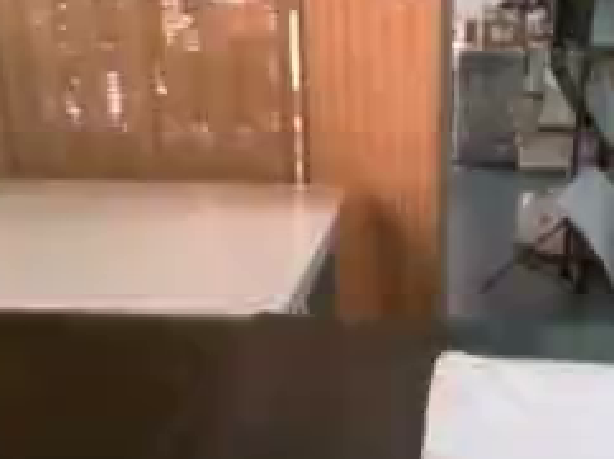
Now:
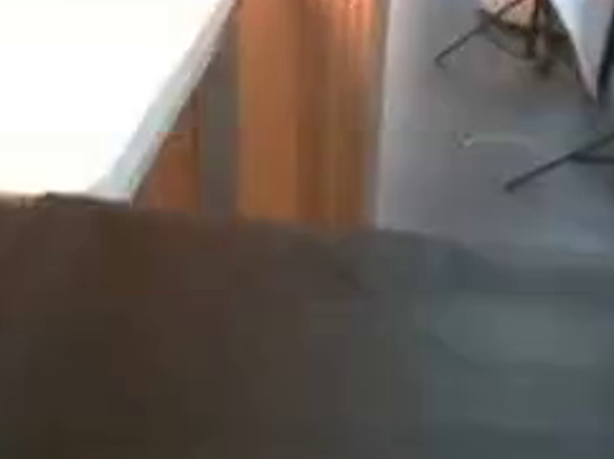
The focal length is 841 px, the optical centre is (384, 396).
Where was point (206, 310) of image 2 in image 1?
[362, 359]
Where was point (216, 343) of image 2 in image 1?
[371, 372]
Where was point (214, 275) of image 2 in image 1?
[363, 345]
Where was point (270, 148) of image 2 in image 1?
hidden
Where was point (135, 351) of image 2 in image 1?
[327, 376]
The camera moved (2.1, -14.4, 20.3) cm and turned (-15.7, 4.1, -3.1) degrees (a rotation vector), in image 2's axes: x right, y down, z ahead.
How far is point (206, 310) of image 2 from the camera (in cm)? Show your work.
In image 1: (362, 359)
Lens distortion: small
Without the rotation = (362, 359) rotated by (15.7, -4.1, 3.1) degrees = (307, 116)
Disparity in y = 116 - 310 = -194 px
Pixels from centre = 116 - 396 = -280 px
Depth = (focal length * move down - pixels from centre * move ahead) / disparity = (841 * (-14.4) - (-280) * 20.3) / (-194) = (-12110.4 - (-5684)) / (-194) = -6426.4 / (-194) = 33.1 cm
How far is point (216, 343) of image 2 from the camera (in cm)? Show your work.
In image 1: (371, 372)
Lens distortion: small
Without the rotation = (371, 372) rotated by (15.7, -4.1, 3.1) degrees = (316, 131)
Disparity in y = 131 - 343 = -212 px
Pixels from centre = 131 - 396 = -265 px
Depth = (focal length * move down - pixels from centre * move ahead) / disparity = (841 * (-14.4) - (-265) * 20.3) / (-212) = (-12110.4 - (-5379.5)) / (-212) = -6730.9 / (-212) = 31.7 cm
